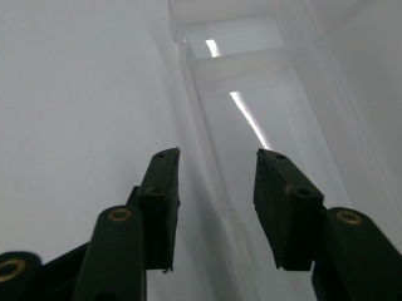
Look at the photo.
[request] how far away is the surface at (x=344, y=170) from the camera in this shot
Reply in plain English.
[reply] Maybe 148 mm.
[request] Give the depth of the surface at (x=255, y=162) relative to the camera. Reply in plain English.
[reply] Somewhere near 144 mm.
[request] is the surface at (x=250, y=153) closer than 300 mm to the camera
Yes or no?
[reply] yes
